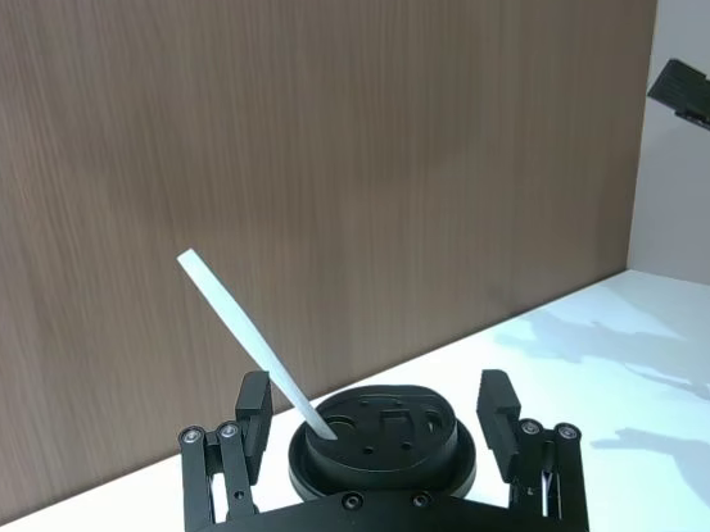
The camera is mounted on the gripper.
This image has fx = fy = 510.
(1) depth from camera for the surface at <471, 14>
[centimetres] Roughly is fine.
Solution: 47 centimetres.
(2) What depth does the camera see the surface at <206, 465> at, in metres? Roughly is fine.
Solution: 0.15 metres.
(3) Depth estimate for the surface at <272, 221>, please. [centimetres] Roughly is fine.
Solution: 40 centimetres.
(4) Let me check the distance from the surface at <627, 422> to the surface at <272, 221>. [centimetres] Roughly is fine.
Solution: 33 centimetres.
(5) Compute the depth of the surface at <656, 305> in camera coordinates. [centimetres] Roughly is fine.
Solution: 65 centimetres.
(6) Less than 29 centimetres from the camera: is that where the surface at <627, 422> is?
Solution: No.
